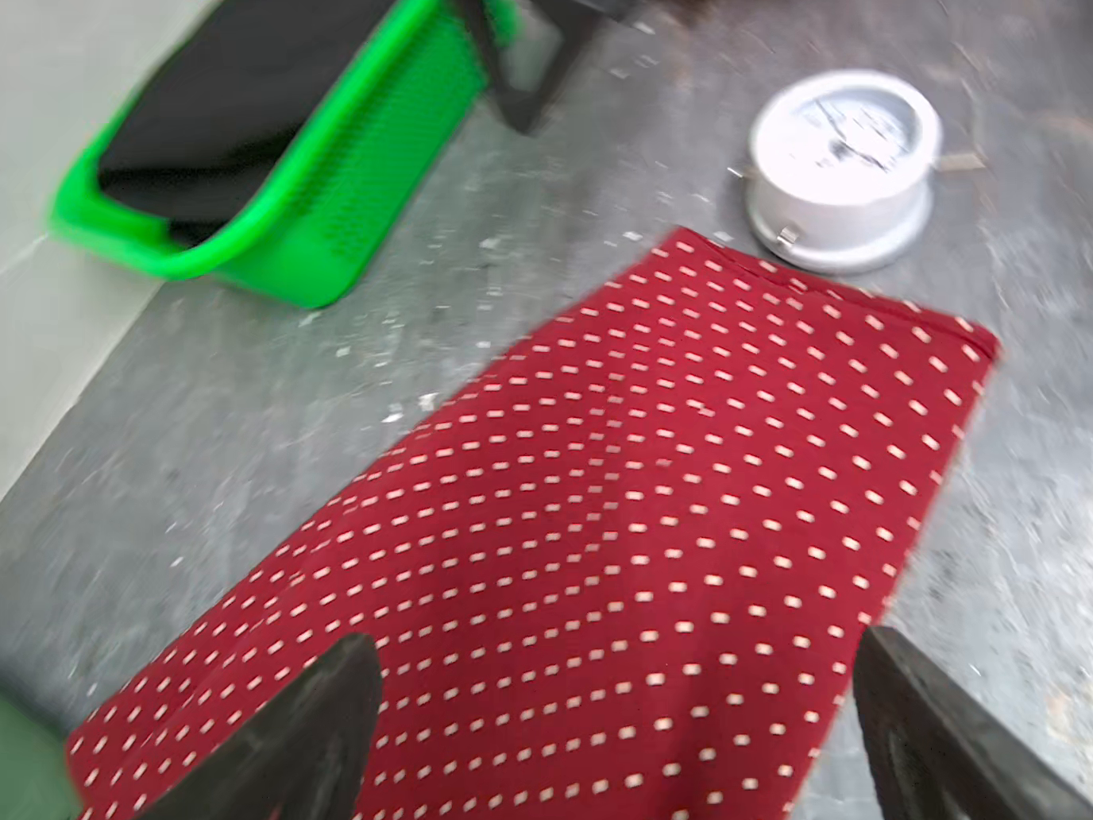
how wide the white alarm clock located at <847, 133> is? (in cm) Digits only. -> 8.0
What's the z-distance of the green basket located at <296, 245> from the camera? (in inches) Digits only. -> 13.2
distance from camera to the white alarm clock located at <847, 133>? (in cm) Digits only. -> 27.0
